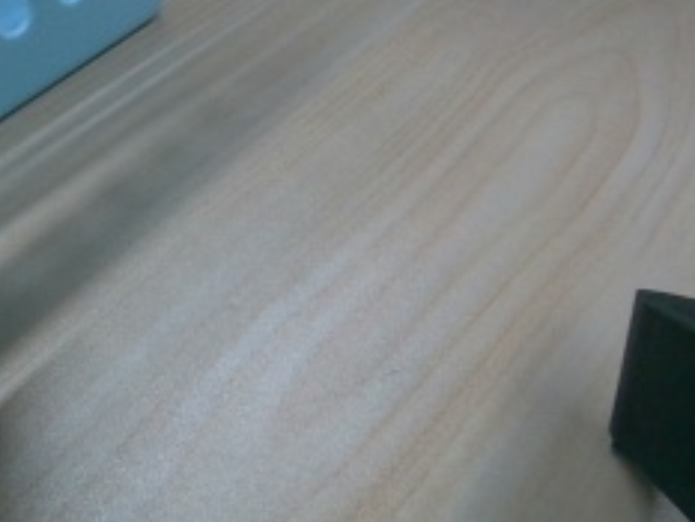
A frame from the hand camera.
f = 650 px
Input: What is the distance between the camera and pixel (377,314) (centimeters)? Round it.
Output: 11
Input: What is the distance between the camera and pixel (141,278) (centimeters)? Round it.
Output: 11
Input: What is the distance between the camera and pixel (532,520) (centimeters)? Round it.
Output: 10
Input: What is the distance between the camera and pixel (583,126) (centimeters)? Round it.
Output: 15
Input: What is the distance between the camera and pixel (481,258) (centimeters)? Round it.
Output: 12
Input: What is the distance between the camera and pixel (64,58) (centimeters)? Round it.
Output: 14
